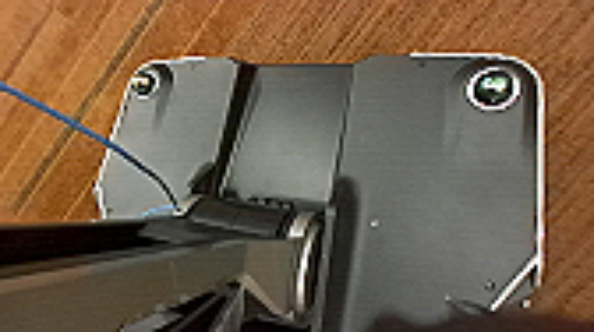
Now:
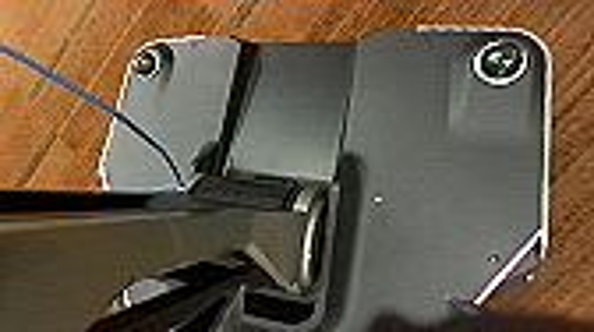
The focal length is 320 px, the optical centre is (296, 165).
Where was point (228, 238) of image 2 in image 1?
[223, 271]
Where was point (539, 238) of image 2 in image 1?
[535, 266]
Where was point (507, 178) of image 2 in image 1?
[501, 204]
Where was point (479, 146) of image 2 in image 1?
[473, 171]
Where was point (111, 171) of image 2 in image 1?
[107, 193]
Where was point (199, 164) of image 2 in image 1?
[196, 185]
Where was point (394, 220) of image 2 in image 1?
[389, 245]
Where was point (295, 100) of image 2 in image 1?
[292, 122]
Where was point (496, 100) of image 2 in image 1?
[489, 126]
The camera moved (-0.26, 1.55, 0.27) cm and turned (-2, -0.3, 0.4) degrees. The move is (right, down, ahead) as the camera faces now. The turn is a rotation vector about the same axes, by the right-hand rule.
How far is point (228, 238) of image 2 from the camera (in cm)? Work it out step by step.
Same point in image 1: (223, 271)
Lens distortion: small
Without the rotation = (223, 271) rotated by (2, 0.3, -0.4) degrees = (226, 259)
Disparity in y = 259 - 238 = 21 px
Pixels from centre = 259 - 165 = 94 px
Depth = (focal length * move down - pixels from centre * move ahead) / disparity = (320 * 1.55 - 94 * 0.27) / 21 = (496 - 25.38) / 21 = 470.62 / 21 = 22.4 cm
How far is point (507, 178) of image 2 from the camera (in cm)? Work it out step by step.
Same point in image 1: (501, 204)
Lens distortion: small
Without the rotation = (501, 204) rotated by (2, 0.3, -0.4) degrees = (503, 191)
Disparity in y = 191 - 178 = 13 px
Pixels from centre = 191 - 165 = 26 px
Depth = (focal length * move down - pixels from centre * move ahead) / disparity = (320 * 1.55 - 26 * 0.27) / 13 = (496 - 7.02) / 13 = 488.98 / 13 = 37.6 cm
